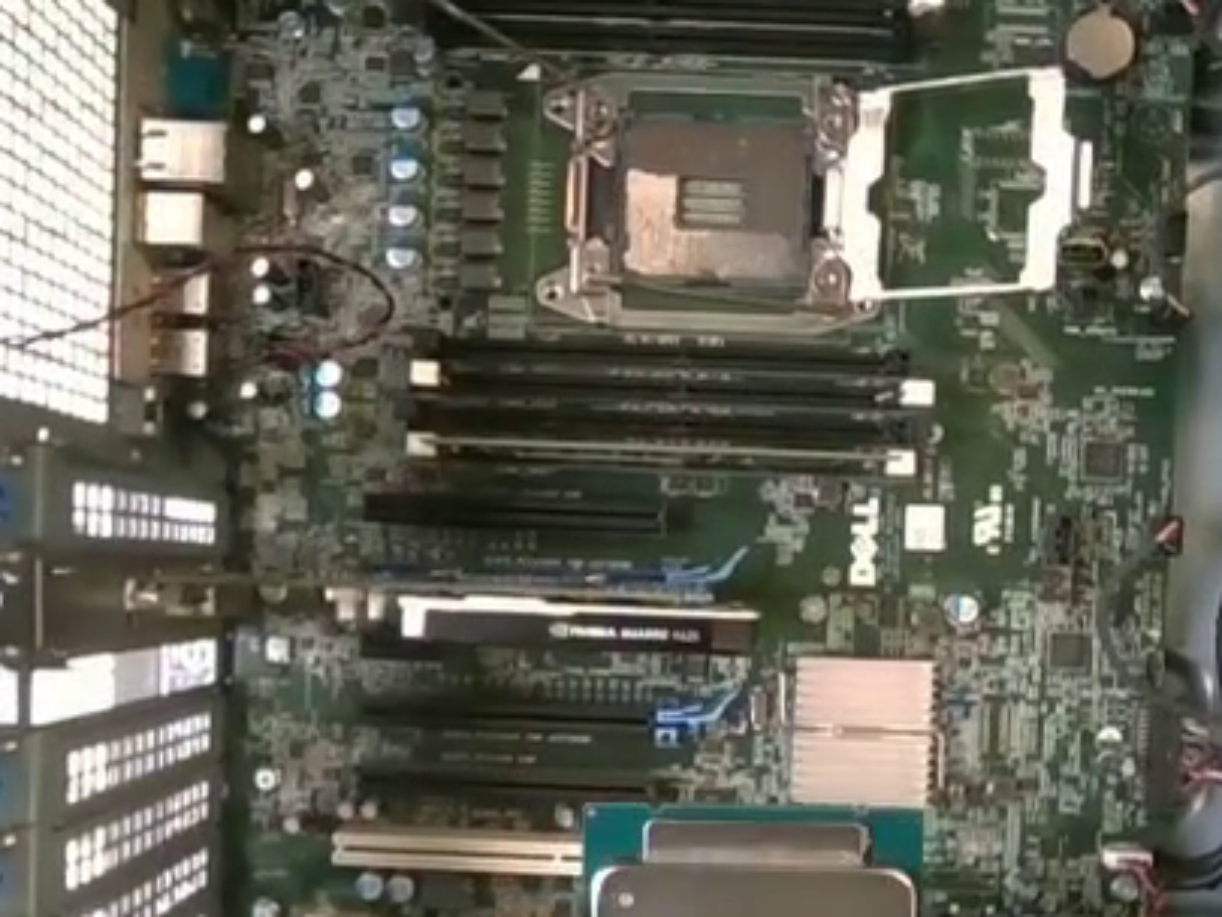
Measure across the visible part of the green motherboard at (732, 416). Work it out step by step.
Actual size: about 28.7 cm
Opposite edges: (230, 422), (1171, 411)
Apparent size = sqrt((1171 - 230)^2 + (422 - 411)^2) = 941 px
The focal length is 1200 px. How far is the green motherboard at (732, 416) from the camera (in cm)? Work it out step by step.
Distance from the camera = focal length * actual size / apparent size = 1200 * 28.7 / 941 = 36.6 cm
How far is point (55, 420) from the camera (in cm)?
29.6
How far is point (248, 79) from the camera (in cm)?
35.9
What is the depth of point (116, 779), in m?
0.296
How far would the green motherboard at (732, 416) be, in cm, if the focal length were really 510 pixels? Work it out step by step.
Distance from the camera = focal length * actual size / apparent size = 510 * 28.7 / 941 = 15.6 cm
